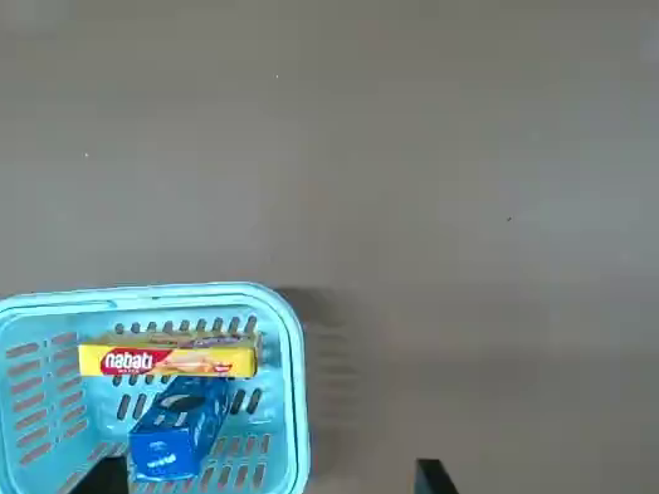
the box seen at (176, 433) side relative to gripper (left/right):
left
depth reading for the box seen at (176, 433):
18.1in
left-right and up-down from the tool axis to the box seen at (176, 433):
left 4.5in, down 4.1in
